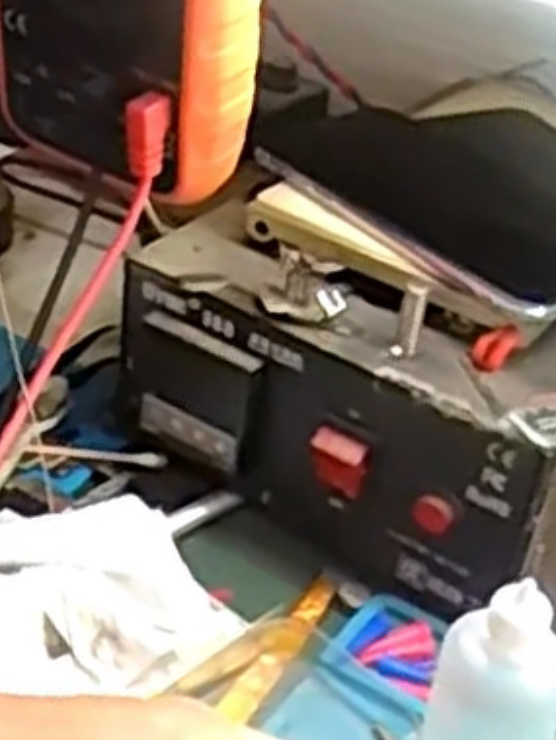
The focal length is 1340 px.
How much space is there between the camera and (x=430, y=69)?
66.9cm

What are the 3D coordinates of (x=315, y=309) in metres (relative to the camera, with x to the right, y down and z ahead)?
(0.012, -0.020, 0.447)

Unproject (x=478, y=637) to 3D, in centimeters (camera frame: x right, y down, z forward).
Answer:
(5.4, 7.1, 36.6)

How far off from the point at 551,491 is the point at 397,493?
52mm

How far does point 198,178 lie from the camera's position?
0.401m

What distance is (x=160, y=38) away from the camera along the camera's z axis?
380 mm

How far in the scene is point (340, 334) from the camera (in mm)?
446

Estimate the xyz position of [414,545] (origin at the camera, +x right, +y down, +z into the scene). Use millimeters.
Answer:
(45, 58, 449)

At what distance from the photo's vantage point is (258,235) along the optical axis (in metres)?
0.482

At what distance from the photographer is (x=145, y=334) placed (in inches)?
18.84

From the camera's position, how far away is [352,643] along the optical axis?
0.441 metres

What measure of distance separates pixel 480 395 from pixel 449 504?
0.037 meters

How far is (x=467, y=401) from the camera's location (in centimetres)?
42.1

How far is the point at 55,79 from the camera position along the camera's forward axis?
40.9 cm

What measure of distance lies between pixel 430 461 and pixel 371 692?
2.91 inches
